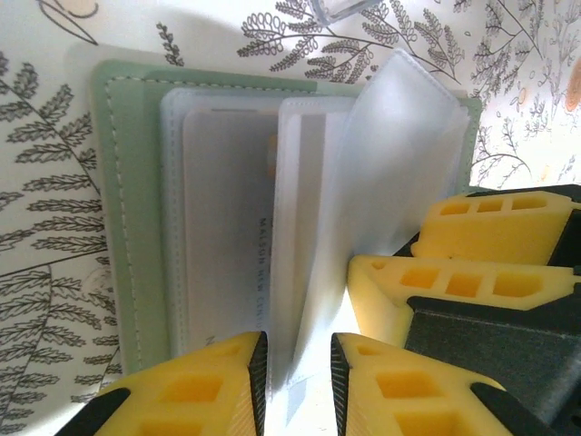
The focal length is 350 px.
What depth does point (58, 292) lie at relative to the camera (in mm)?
77

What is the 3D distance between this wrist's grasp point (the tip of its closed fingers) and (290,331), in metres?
0.022

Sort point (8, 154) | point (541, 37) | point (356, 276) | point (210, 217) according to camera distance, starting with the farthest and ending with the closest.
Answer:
point (541, 37) → point (356, 276) → point (210, 217) → point (8, 154)

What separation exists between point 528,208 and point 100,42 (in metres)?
0.136

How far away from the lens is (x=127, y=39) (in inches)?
2.81

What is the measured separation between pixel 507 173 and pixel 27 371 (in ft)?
0.811

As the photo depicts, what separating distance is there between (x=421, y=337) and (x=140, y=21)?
0.095 meters

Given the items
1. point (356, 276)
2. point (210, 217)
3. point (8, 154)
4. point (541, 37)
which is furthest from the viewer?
point (541, 37)

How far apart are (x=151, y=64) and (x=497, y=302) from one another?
3.65 inches

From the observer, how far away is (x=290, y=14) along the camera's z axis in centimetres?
9.3

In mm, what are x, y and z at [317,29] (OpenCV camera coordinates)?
(7, -54, 100)

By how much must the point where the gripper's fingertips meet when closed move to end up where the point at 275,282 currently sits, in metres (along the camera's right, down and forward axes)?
(-0.007, -0.015, 0.011)

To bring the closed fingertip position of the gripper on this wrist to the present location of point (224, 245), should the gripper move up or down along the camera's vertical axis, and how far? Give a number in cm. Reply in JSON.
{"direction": "up", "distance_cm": 2.7}

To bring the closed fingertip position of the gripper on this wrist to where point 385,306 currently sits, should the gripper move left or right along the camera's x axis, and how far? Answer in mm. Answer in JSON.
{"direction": "right", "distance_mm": 22}

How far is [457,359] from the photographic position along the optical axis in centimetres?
8.2

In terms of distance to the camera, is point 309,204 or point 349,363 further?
point 309,204

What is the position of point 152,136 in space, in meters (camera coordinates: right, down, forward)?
(-0.031, -0.018, 0.079)

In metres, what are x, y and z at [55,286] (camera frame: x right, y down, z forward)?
(-0.052, 0.015, 0.076)

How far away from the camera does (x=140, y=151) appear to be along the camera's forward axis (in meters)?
0.078

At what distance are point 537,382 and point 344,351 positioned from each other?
4.0 centimetres

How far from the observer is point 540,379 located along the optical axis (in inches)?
2.84

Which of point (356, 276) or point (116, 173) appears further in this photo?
point (356, 276)

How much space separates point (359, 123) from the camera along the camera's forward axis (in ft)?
0.354

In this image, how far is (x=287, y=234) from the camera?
10.2 cm

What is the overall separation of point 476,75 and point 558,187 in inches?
2.64

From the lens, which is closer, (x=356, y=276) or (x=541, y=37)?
(x=356, y=276)

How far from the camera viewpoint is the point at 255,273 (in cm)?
10.1
